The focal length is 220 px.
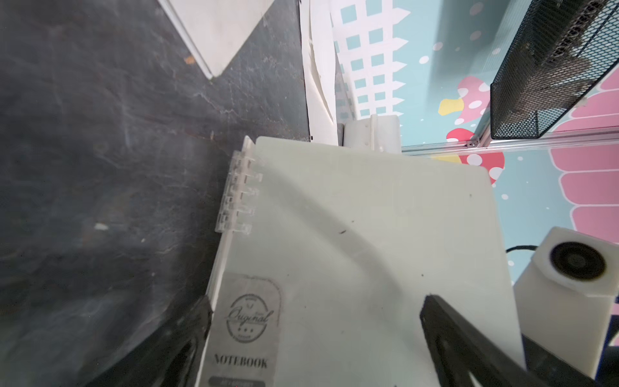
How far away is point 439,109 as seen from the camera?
0.66m

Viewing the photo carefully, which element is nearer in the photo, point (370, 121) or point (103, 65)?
point (103, 65)

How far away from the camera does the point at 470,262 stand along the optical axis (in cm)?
11.5

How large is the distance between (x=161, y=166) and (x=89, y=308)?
56mm

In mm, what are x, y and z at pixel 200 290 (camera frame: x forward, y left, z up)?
(122, 63, -54)

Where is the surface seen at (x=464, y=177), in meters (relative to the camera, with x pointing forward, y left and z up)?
(0.131, -0.092, 0.006)

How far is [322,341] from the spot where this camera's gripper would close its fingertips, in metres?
0.02

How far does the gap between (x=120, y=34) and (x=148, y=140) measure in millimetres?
40

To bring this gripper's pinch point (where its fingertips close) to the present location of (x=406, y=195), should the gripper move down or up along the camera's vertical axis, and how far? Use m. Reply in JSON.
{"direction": "up", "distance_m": 0.046}

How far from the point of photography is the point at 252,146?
0.14m

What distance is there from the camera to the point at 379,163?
5.29 inches

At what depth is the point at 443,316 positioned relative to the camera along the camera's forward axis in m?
0.08

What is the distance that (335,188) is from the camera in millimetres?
129

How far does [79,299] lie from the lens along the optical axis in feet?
0.24

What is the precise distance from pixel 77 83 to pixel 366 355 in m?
0.15

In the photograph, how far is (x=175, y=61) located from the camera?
0.11 metres

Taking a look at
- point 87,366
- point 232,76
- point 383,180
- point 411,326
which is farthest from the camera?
point 232,76

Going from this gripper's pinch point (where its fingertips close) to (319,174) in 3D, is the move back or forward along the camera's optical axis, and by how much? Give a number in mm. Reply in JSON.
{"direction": "forward", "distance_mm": 37}

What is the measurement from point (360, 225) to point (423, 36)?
0.53 meters

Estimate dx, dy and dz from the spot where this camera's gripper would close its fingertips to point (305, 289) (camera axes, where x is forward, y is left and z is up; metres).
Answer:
(0.015, 0.003, 0.002)

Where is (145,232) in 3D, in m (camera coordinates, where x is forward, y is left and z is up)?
(0.095, 0.074, -0.018)

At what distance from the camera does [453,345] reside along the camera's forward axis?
7.6 cm

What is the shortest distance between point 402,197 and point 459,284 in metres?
0.05

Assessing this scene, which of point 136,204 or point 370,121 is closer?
point 136,204

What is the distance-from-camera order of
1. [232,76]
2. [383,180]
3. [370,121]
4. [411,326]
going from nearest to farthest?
[411,326]
[383,180]
[232,76]
[370,121]

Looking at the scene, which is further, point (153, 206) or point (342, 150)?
point (342, 150)

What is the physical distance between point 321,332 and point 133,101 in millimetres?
129
